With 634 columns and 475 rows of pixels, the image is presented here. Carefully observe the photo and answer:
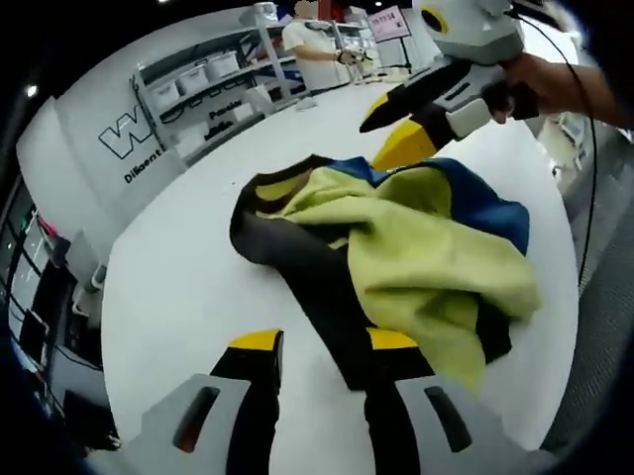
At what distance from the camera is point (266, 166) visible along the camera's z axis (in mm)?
423

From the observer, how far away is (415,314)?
102 millimetres

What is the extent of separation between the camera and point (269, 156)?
467 millimetres

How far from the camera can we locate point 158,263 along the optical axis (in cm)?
30.2

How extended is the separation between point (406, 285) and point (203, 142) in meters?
2.211

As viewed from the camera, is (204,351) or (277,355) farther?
(204,351)

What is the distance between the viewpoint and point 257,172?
420mm

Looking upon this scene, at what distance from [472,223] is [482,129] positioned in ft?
1.160

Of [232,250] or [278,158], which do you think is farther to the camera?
[278,158]

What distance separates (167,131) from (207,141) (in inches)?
29.46

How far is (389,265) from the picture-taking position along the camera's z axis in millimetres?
114

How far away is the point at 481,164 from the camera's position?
232 millimetres

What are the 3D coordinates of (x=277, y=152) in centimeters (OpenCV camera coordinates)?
(-10.6, -20.3, 47.1)

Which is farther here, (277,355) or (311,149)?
(311,149)

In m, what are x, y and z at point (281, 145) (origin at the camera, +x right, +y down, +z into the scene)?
(-0.104, -0.237, 0.504)

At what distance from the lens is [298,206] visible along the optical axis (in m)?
0.250

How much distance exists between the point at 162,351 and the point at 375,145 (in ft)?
1.488

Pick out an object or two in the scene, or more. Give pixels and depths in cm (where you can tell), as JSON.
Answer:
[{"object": "person", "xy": [317, 49]}, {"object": "white table", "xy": [187, 298], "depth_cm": 21.9}, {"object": "garment", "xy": [416, 257], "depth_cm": 11.2}]
